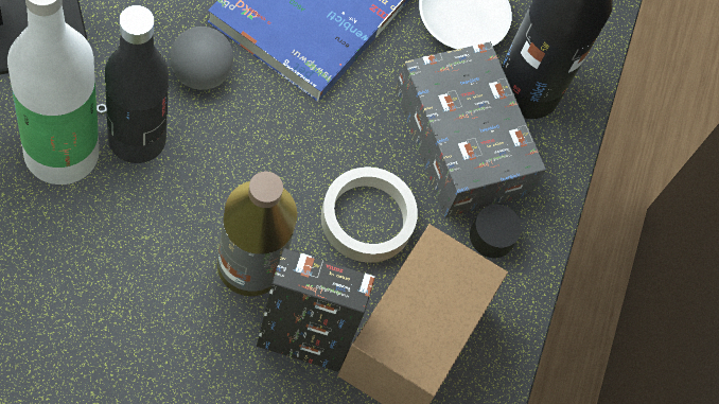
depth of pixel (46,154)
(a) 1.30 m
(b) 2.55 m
(a)
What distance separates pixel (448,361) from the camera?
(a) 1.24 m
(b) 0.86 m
(a)
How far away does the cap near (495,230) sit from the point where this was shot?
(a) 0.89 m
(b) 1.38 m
(b)
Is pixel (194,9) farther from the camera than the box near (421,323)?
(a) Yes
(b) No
(a)
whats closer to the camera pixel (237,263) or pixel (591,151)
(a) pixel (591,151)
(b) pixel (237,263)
(b)
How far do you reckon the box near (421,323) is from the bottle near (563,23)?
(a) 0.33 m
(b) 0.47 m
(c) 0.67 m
(a)
